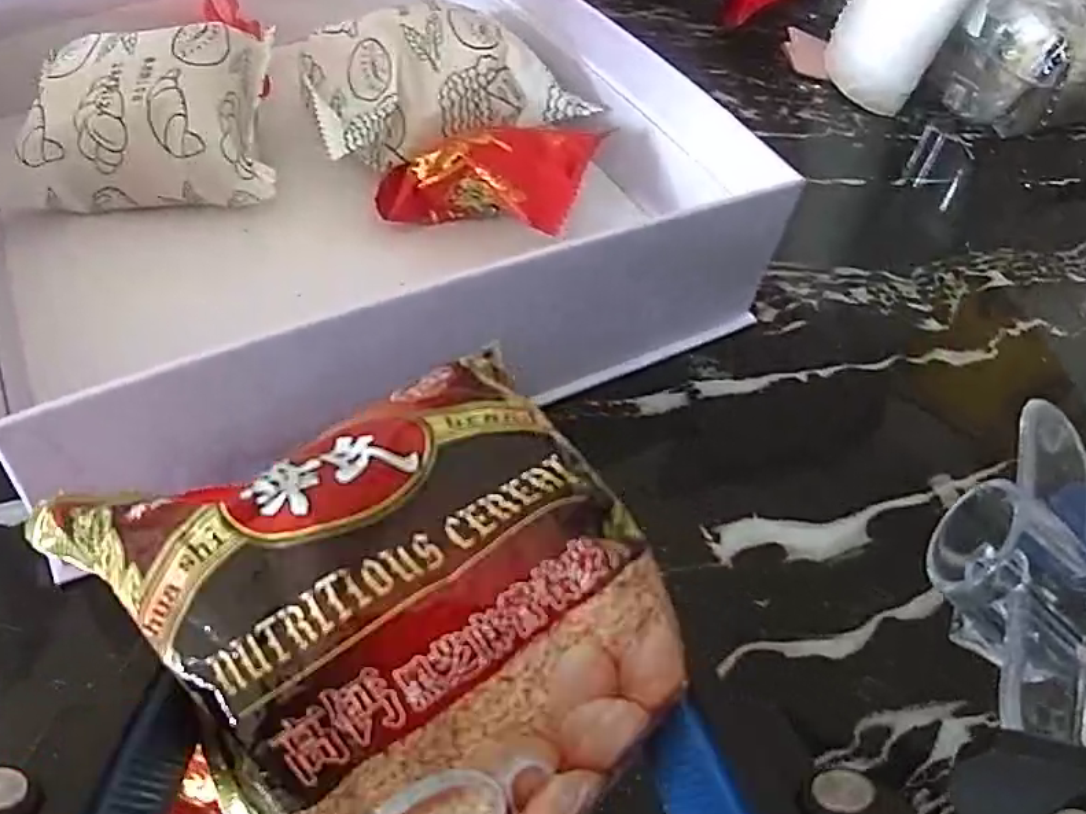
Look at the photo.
Would the glossy cereal packet at (x=422, y=634) lead if the glossy cereal packet at (x=422, y=634) and the red foil candy at (x=521, y=176) got reeled in toward the camera together?
[a] no
[b] yes
Answer: b
If a waterline drawn on the image rose steadily from its bottom edge, which of the glossy cereal packet at (x=422, y=634) or the red foil candy at (x=521, y=176) would it reach first?
[a] the red foil candy
[b] the glossy cereal packet
Answer: b
If the photo is trimmed a little at a time from the top, which of the red foil candy at (x=521, y=176) or the glossy cereal packet at (x=422, y=634) gets cut off first?
[a] the glossy cereal packet
[b] the red foil candy
Answer: b
